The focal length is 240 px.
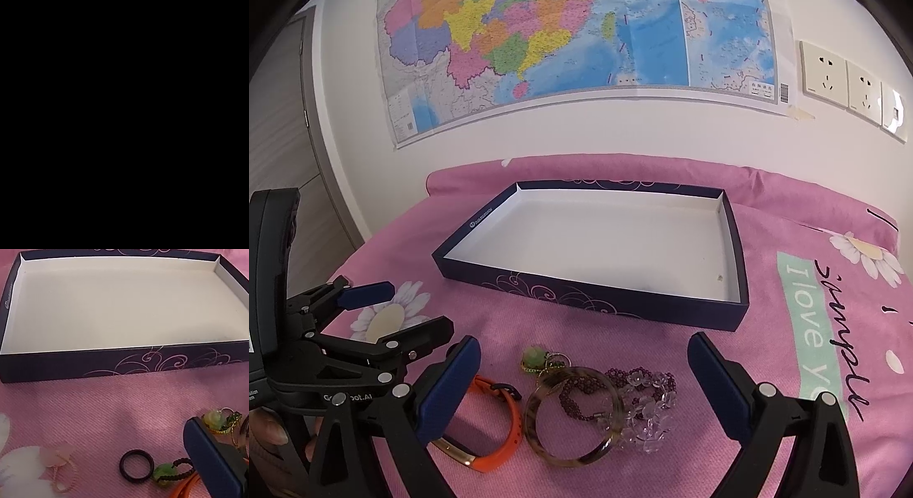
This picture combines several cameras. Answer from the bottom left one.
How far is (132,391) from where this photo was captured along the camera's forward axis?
0.608 ft

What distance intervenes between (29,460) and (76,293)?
18.6cm

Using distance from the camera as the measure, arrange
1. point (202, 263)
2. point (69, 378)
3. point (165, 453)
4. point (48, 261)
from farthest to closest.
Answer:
point (202, 263) → point (48, 261) → point (69, 378) → point (165, 453)

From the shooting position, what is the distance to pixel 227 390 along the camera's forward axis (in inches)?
7.80

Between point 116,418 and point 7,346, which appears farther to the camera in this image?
point 7,346

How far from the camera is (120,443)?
0.157 m

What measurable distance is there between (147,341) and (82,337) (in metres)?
0.060

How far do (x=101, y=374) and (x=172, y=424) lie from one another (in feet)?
0.220

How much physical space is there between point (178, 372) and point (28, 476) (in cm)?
14.2

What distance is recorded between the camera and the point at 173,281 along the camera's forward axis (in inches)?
11.84

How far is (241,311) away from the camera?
28.3 centimetres

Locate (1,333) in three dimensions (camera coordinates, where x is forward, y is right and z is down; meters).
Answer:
(0.172, -0.098, -0.032)

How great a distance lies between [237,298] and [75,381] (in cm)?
25.7

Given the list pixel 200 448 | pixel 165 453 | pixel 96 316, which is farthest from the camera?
pixel 96 316

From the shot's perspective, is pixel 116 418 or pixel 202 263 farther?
pixel 202 263

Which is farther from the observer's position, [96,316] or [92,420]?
[96,316]

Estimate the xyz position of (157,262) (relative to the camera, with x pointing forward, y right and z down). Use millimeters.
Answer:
(311, 51, -154)

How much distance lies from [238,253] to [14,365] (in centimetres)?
44.5

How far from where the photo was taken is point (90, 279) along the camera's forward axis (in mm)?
277

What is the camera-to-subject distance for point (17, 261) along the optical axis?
0.248m

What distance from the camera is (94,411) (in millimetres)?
170

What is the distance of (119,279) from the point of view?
0.930 ft

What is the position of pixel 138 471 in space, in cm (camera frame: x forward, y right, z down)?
(14.5, 1.1, 6.3)
